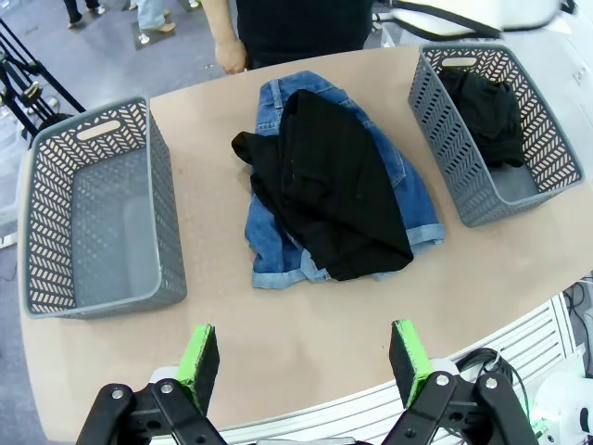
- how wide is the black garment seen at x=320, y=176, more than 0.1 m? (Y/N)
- Y
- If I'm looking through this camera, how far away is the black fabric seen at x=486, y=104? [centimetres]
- Looks like 43.5 cm.
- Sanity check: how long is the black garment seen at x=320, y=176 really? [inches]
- It measures roughly 10.5 in.
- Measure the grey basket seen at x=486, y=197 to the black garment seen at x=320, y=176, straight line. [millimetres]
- About 236 mm, straight-line.
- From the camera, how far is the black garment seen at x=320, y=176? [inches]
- The camera is 16.9 in from the black garment seen at x=320, y=176.
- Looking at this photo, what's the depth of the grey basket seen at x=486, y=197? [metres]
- That's 0.414 m.
